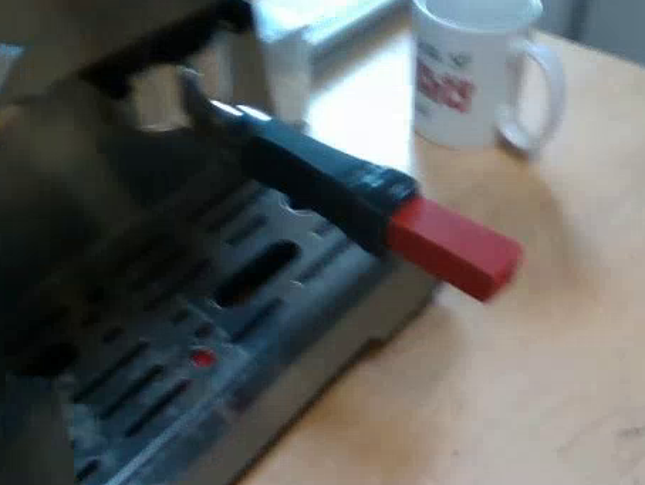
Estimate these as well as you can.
Q1. What is the depth value of the spot at x=595, y=393 in cm?
A1. ~43.6 centimetres

Q2. Between the spot at x=595, y=393 and the spot at x=162, y=384, what's the distance in cm?
A2. ~21.7 centimetres

Q3. Determine the distance from the spot at x=253, y=205 to the spot at x=169, y=34. [cm]
A3. ~14.8 centimetres

Q4. Which sits in front relative to the camera, the spot at x=169, y=34 or the spot at x=253, y=205?
A4. The spot at x=169, y=34

Q5. please estimate depth for the spot at x=448, y=33
[cm]
A5. ~54.3 centimetres

Q6. How far away does the spot at x=334, y=484 sit from the point where this was shot in cm?
A6. ~40.3 centimetres

